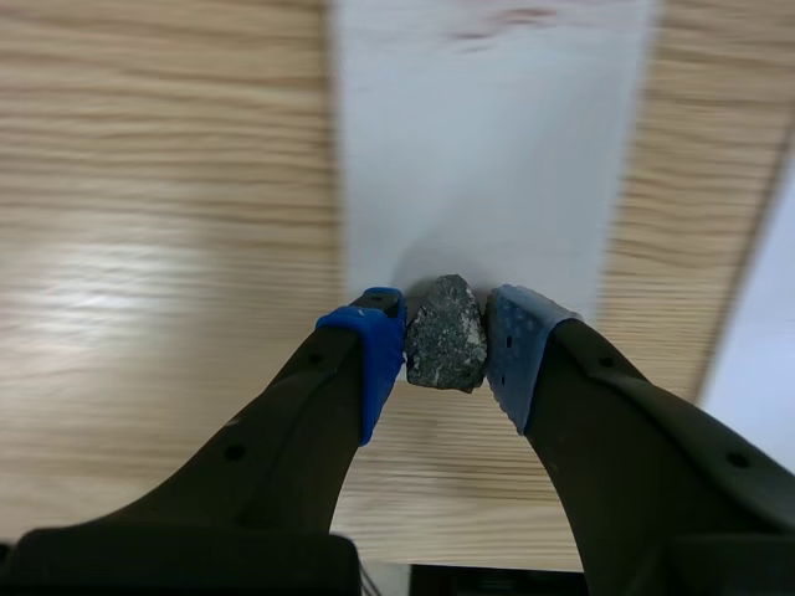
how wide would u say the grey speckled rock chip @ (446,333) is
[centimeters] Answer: 2.1 cm
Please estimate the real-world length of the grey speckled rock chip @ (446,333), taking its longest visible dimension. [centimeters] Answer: 3.2 cm
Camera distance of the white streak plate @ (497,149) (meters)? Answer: 0.102 m
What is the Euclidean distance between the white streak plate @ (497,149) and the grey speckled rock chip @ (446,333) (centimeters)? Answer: 4.8 cm
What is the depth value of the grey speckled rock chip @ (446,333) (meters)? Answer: 0.127 m
